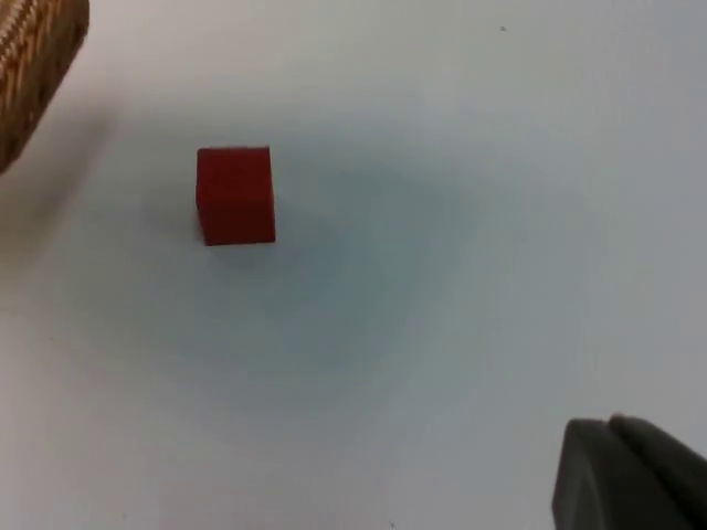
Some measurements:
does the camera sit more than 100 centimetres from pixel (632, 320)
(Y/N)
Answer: N
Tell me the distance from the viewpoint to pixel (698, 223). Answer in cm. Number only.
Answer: 50.6
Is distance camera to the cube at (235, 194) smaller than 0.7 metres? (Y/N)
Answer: Y
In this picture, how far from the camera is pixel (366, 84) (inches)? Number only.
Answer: 23.0
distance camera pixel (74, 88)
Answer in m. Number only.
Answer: 0.561
